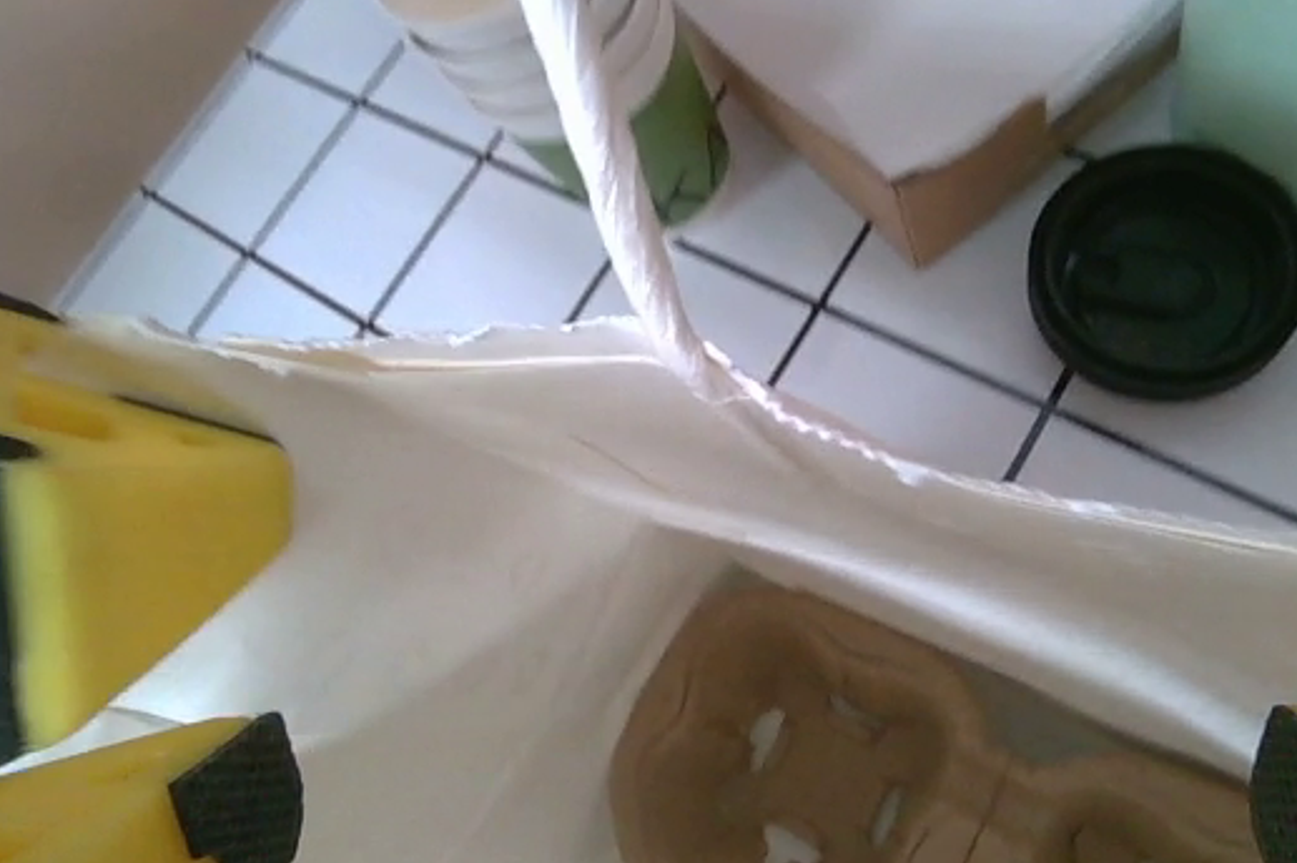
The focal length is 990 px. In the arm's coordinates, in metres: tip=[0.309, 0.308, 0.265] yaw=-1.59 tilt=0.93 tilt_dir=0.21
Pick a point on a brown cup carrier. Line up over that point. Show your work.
Brown cup carrier: pixel (952, 819)
Spot straight below the gripper: (987, 822)
Error right in the picture ≈ -0.010 m
Error up in the picture ≈ 0.001 m
Picture right, in the arm's axes = (cos(yaw), sin(yaw)) = (cos(-1.59), sin(-1.59)) = (-0.019, -1.000)
Picture up, in the arm's axes = (-sin(yaw), cos(yaw)) = (1.000, -0.019)
Move = error right · picture right + error up · picture up = -0.010 · (-0.019, -1.000) + 0.001 · (1.000, -0.019) = (0.001, 0.010) m
Target = tip + move = (0.309, 0.308) + (0.001, 0.010) = (0.310, 0.318) m
Length of the move = √(0.001² + 0.010²) = 0.010 m
Lined up already (within 0.02 m)? 0.010 < 0.02, so yes
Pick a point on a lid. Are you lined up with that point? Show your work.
Lid: pixel (1172, 267)
Spot straight below the gripper: (987, 822)
Error right in the picture ≈ 0.081 m
Error up in the picture ≈ 0.177 m
Picture right, in the arm's axes = (cos(yaw), sin(yaw)) = (cos(-1.59), sin(-1.59)) = (-0.019, -1.000)
Picture up, in the arm's axes = (-sin(yaw), cos(yaw)) = (1.000, -0.019)
Move = error right · picture right + error up · picture up = 0.081 · (-0.019, -1.000) + 0.177 · (1.000, -0.019) = (0.175, -0.084) m
Target = tip + move = (0.309, 0.308) + (0.175, -0.084) = (0.484, 0.224) m
Length of the move = √(0.175² + (-0.084)²) = 0.194 m
Lined up (within 0.02 m)? 0.194 ≥ 0.02, so no
